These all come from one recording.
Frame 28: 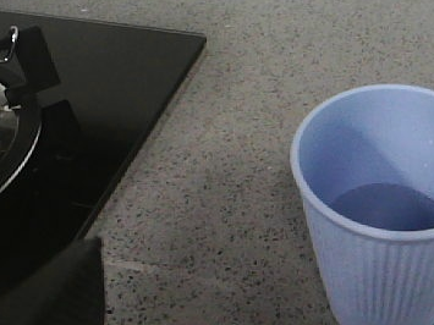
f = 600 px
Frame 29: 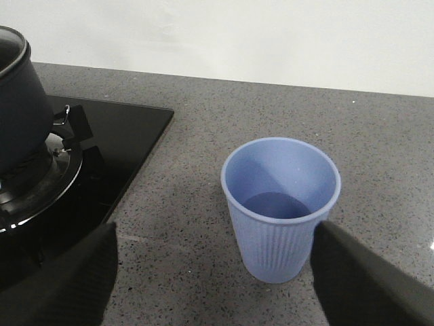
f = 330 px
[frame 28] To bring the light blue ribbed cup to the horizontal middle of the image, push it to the left.
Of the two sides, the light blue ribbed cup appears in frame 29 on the right.
